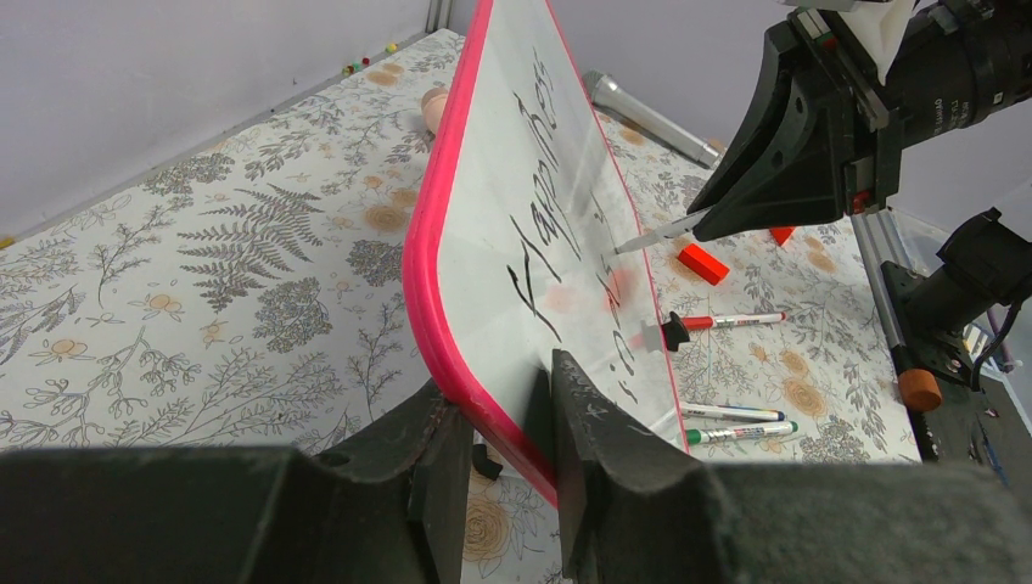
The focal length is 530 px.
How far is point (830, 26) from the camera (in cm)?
23.3
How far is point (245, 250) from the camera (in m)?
0.409
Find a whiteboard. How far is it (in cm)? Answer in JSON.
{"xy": [521, 288], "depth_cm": 15.0}
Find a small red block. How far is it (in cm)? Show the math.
Position in the image: (704, 264)
Endpoints: (683, 249), (723, 278)
Span in the image = √((723 − 683)² + (278 − 249)²) = 49 px
True span ≈ 5.0 cm
Distance = focal length × true span ÷ span in the image = 530 × 5.0 ÷ 49 = 54.1 cm
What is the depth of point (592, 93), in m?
0.780
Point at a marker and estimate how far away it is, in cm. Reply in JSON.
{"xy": [775, 428], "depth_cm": 41.9}
